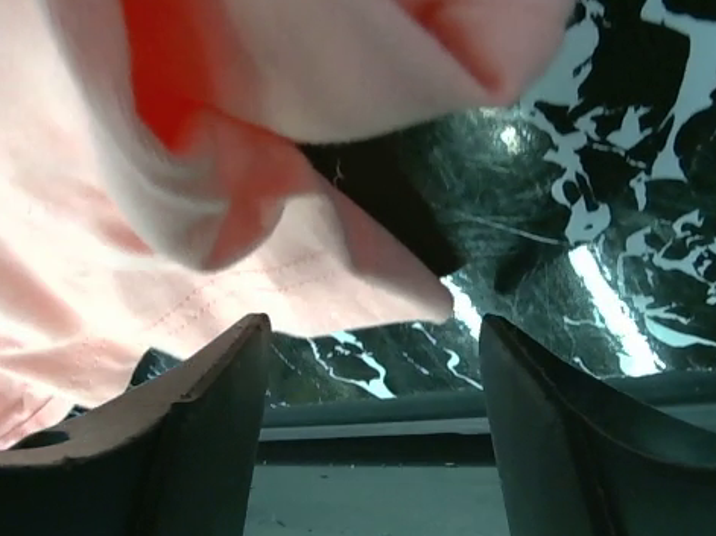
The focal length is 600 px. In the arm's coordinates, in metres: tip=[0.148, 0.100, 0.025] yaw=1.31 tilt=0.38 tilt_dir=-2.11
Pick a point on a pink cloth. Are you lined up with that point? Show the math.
Pink cloth: pixel (25, 211)
Spot straight below the gripper: (382, 311)
Offset right in the picture ≈ -0.078 m
Offset up in the picture ≈ 0.031 m
Picture right, in the arm's axes = (cos(yaw), sin(yaw)) = (cos(1.31), sin(1.31)) = (0.258, 0.966)
Picture up, in the arm's axes = (-sin(yaw), cos(yaw)) = (-0.966, 0.258)
Move = offset right · picture right + offset up · picture up = -0.078 · (0.258, 0.966) + 0.031 · (-0.966, 0.258) = (-0.050, -0.067) m
New position = tip + move = (0.148, 0.100) + (-0.050, -0.067) = (0.098, 0.033) m
Distance to move = √((-0.050)² + (-0.067)²) = 0.084 m
Lined up (within 0.02 m)? 0.084 ≥ 0.02, so no
